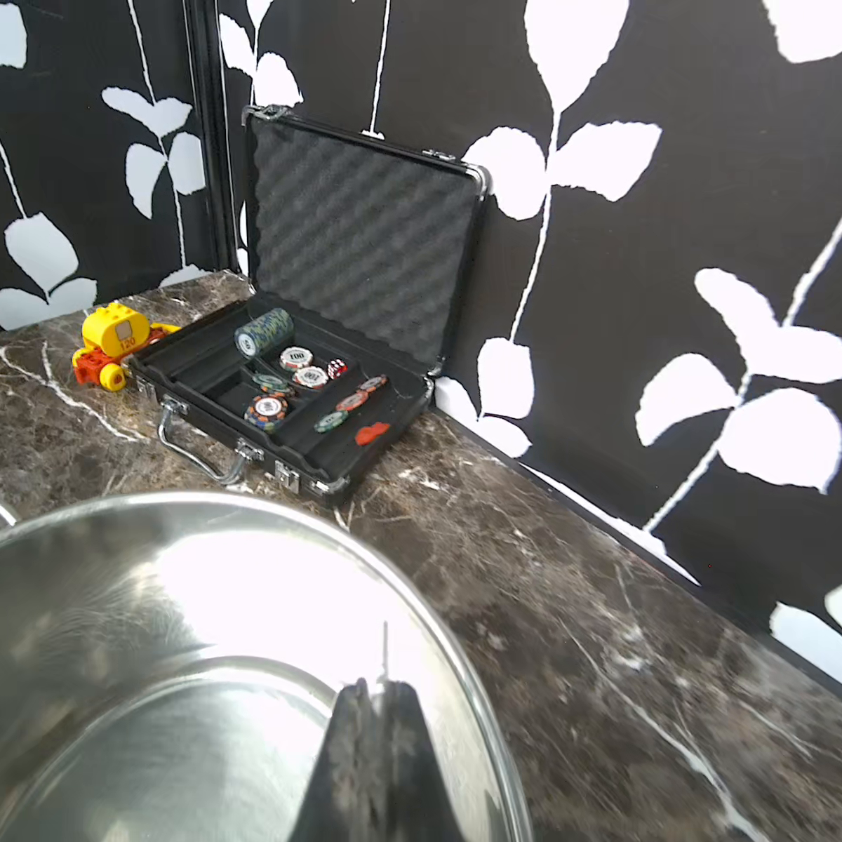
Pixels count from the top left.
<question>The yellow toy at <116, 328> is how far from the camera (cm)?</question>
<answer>approximately 52 cm</answer>
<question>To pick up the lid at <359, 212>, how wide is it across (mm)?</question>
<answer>approximately 198 mm</answer>
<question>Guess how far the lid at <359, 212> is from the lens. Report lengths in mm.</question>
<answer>approximately 518 mm</answer>
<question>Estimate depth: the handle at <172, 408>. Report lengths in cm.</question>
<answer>approximately 48 cm</answer>
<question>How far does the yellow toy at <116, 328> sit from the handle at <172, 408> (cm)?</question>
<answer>approximately 12 cm</answer>
